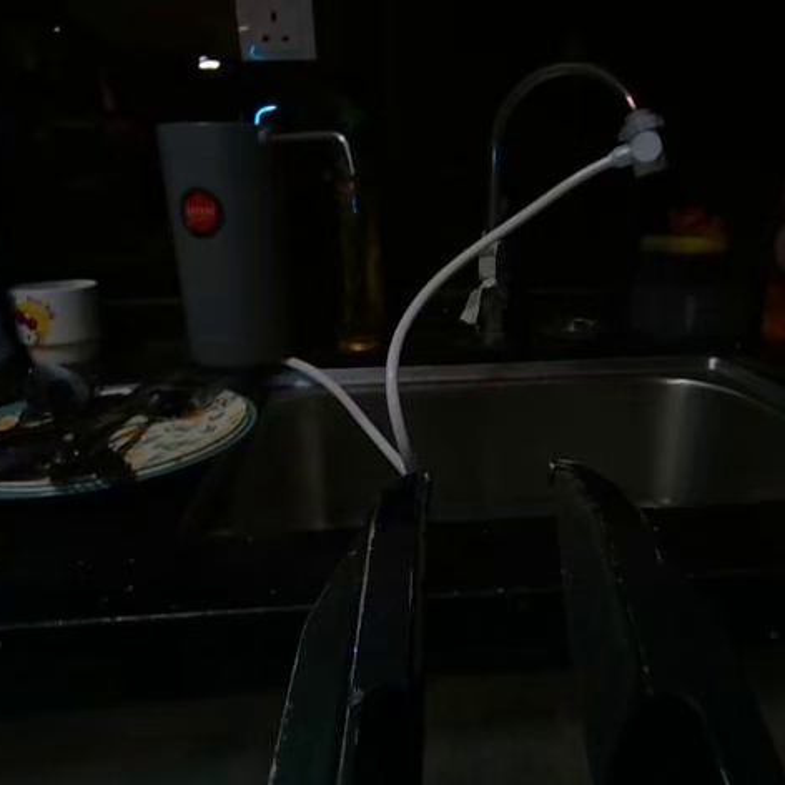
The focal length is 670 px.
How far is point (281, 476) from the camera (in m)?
0.664
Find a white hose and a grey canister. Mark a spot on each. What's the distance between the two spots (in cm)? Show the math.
White hose: at (316, 375), depth: about 71.7 cm
Grey canister: at (217, 165), depth: about 62.4 cm
Gap across the image: about 20.8 cm
Depth gap = 71.7 - 62.4 = 9.3 cm
Distance = sqrt(gap across the image^2 + depth gap^2) = sqrt(20.8^2 + 9.3^2) = 22.8 cm
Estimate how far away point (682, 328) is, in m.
0.805
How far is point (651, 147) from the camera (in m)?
0.637
